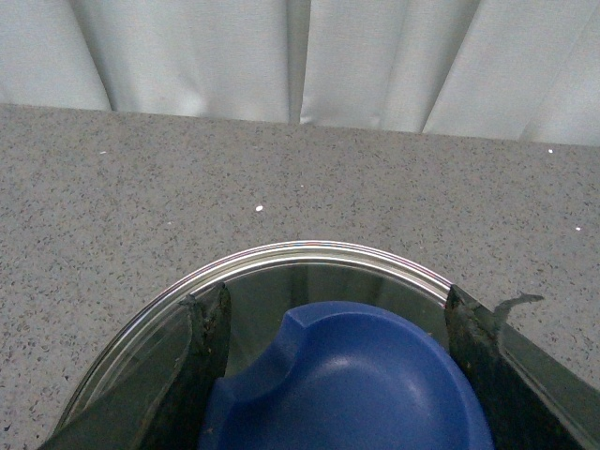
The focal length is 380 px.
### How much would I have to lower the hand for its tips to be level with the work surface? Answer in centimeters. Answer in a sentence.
The fingertips are 13.1 centimetres off the work surface.

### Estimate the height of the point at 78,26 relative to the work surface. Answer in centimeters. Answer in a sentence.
The point at 78,26 is 7.8 centimetres above the work surface.

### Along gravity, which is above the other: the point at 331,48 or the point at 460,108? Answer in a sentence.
Of the point at 331,48 and the point at 460,108, the point at 331,48 is higher.

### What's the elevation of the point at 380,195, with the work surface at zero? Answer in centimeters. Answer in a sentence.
Relative to the work surface, the height of the point at 380,195 is 0.0 centimetres.

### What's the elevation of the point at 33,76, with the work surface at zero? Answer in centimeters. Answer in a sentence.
The point at 33,76 is 3.3 centimetres above the work surface.

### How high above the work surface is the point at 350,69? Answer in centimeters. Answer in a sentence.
Measured up from the work surface, the point at 350,69 is at 6.4 centimetres.

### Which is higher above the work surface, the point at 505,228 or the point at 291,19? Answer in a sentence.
Of the point at 505,228 and the point at 291,19, the point at 291,19 is higher.

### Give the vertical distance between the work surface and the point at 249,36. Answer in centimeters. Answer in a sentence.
The point at 249,36 is 8.6 centimetres above the work surface.

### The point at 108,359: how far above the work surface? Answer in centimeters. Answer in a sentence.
The point at 108,359 is 8.6 centimetres above the work surface.

